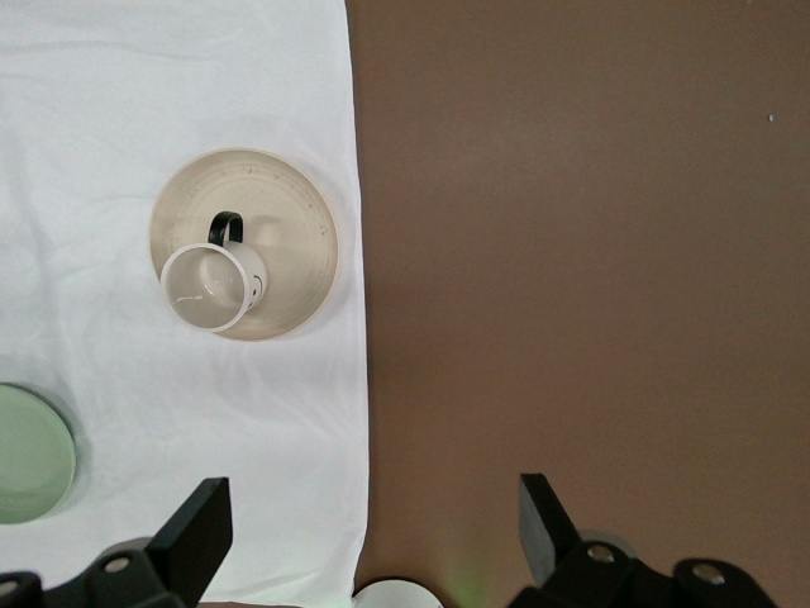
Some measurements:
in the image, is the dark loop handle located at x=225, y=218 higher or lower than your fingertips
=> higher
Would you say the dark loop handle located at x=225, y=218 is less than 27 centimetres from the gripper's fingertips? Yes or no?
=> no
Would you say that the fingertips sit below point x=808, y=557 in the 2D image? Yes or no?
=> no
